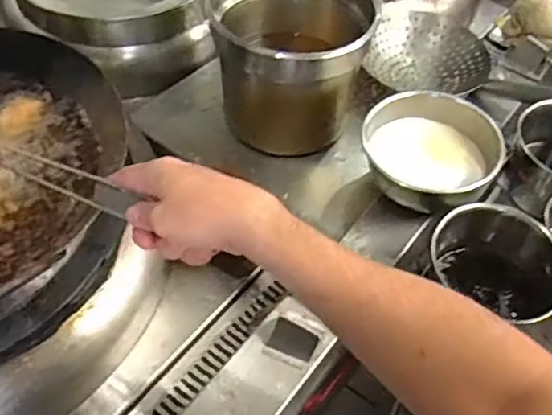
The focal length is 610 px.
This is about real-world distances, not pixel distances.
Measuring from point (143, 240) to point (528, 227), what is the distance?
0.448 m

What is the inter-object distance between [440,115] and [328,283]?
1.621 ft

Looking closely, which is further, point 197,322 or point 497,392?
point 197,322

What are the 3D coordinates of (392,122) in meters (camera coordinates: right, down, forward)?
(0.156, -0.114, 0.808)

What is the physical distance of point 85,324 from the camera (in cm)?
70.4

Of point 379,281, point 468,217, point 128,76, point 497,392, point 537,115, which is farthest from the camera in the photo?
point 128,76

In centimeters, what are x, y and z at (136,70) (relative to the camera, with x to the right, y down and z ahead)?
(-22.8, -22.6, 102.8)

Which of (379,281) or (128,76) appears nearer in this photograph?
(379,281)

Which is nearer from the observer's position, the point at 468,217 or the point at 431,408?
the point at 431,408

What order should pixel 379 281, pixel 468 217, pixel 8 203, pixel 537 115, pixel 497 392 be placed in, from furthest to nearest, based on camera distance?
pixel 537 115, pixel 468 217, pixel 8 203, pixel 379 281, pixel 497 392

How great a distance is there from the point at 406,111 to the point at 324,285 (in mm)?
478

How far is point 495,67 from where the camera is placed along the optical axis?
3.212ft

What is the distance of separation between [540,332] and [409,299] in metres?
0.439

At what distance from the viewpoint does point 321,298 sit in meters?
0.409

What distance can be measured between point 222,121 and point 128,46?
0.214 meters

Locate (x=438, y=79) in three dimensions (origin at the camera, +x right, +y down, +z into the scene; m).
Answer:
(0.277, -0.218, 1.015)

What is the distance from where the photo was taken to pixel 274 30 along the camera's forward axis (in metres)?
0.867

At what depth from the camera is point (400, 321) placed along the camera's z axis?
15.15 inches

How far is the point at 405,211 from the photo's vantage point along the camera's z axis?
806 millimetres

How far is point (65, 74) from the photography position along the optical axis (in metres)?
0.773

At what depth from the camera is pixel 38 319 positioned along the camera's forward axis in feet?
2.208

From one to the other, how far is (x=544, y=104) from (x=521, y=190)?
0.409 feet

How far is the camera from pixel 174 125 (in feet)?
3.103
